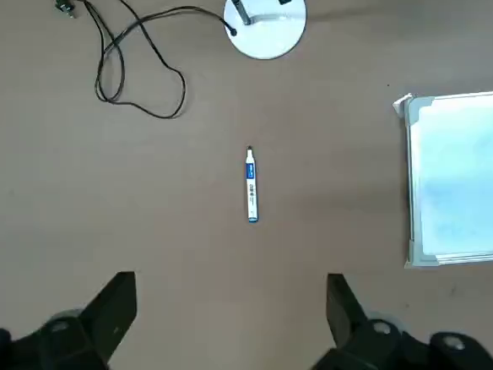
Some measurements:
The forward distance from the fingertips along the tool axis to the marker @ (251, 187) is 16.9 in.
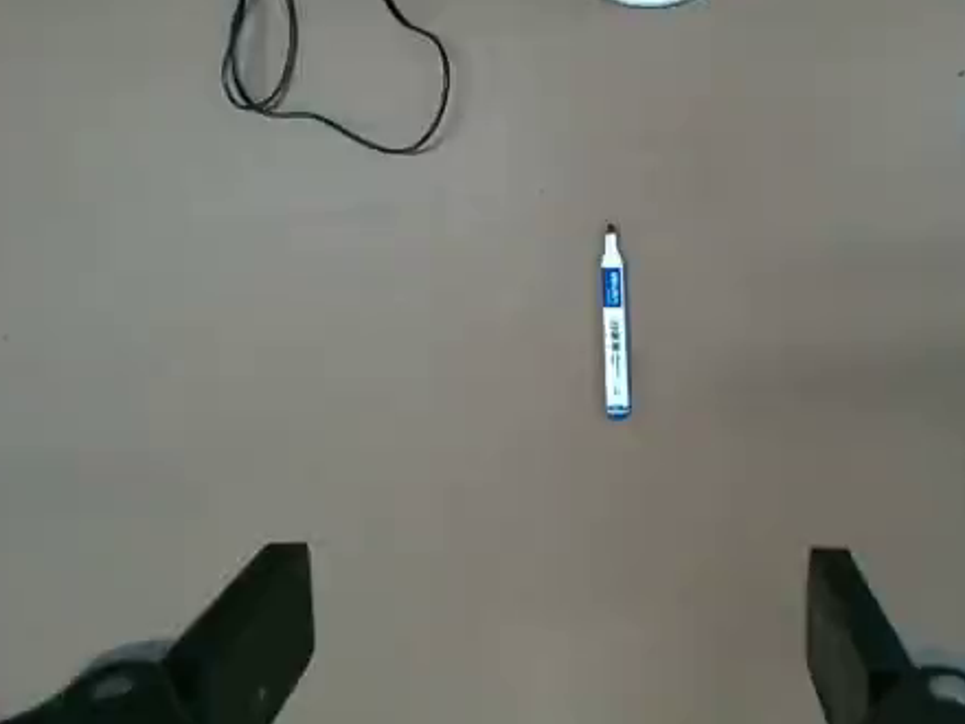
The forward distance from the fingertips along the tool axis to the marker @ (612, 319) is 17.5 in.
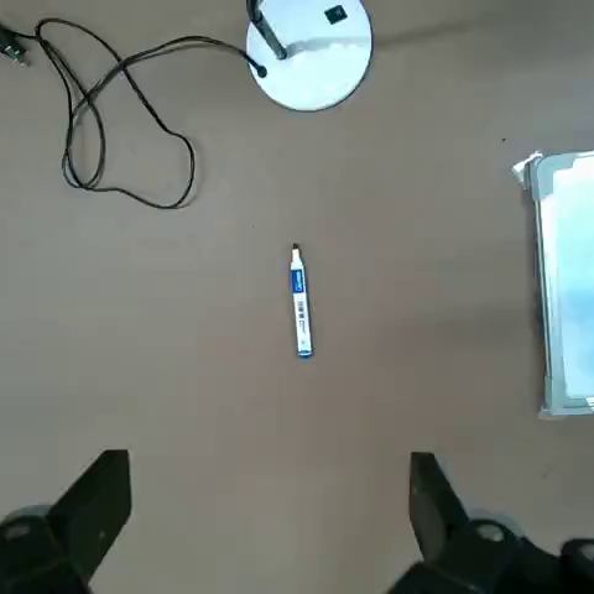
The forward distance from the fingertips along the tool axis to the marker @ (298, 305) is 16.5 in.
